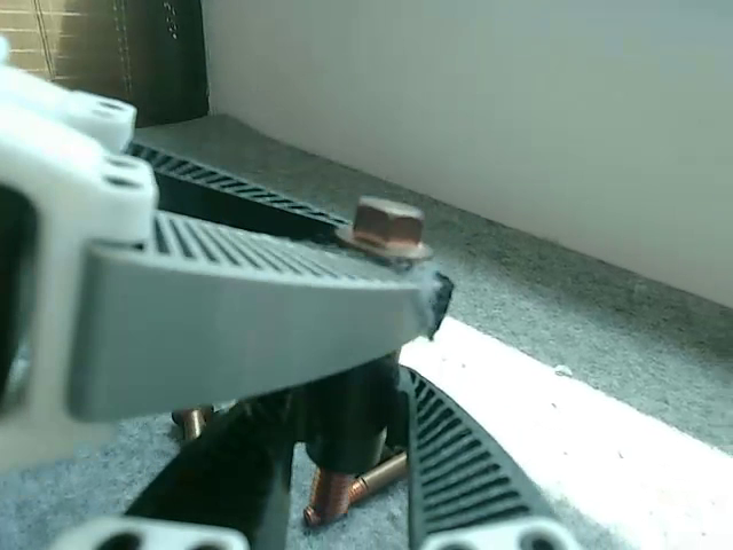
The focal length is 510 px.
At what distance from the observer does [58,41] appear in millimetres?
603

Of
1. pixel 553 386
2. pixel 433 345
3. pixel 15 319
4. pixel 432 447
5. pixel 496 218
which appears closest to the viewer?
pixel 15 319

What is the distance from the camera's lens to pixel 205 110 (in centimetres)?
76.1

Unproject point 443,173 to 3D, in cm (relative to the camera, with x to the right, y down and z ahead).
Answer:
(6.7, -10.8, 54.3)

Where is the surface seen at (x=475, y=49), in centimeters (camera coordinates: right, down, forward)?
(8.8, -20.6, 47.3)

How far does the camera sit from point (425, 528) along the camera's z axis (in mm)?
78

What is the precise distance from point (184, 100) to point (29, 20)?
20.2 centimetres

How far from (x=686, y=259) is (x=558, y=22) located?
22.0 centimetres

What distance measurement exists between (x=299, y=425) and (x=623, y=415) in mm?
253

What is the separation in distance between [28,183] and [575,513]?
10.33 inches

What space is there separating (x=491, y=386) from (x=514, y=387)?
1.4 centimetres

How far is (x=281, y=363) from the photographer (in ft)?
0.221

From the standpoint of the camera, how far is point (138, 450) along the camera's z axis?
0.256m

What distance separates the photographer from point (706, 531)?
0.243 meters

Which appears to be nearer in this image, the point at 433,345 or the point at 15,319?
the point at 15,319

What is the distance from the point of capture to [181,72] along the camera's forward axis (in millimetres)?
715

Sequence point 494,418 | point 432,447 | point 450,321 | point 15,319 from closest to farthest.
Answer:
point 15,319 < point 432,447 < point 494,418 < point 450,321

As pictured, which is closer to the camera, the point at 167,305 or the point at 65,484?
the point at 167,305

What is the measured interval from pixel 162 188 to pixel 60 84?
65.6 cm

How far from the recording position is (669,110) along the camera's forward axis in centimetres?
39.5

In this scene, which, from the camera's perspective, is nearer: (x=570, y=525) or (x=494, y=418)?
(x=570, y=525)

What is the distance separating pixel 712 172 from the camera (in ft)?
1.287

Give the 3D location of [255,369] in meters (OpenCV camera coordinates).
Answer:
(-0.016, 0.012, 0.065)
